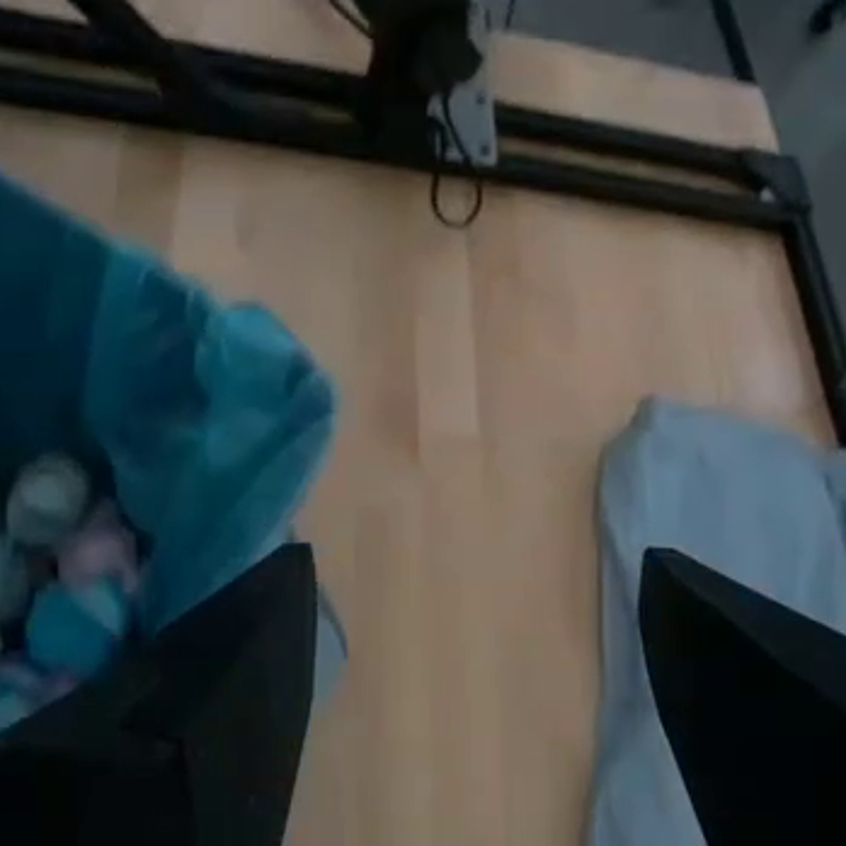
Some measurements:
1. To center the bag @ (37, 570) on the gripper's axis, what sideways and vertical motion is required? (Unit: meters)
Left 0.187 m, down 0.139 m.
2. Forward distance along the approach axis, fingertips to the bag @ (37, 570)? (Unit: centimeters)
24.0 cm.
